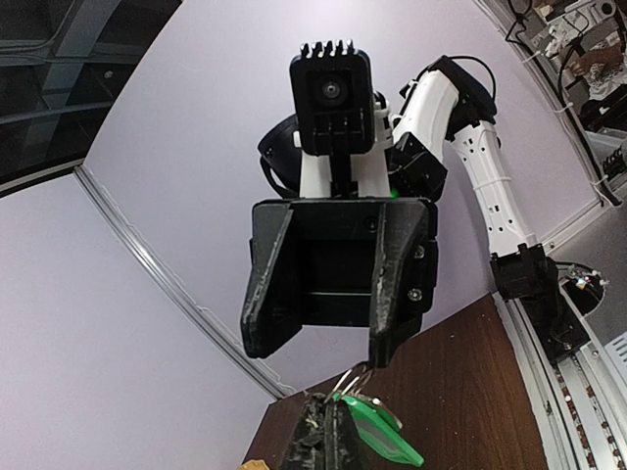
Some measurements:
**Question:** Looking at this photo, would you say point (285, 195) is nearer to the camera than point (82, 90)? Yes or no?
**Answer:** Yes

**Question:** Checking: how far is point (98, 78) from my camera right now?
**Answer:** Its depth is about 2.218 m.

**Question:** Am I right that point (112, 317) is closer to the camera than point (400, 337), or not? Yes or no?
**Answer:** No

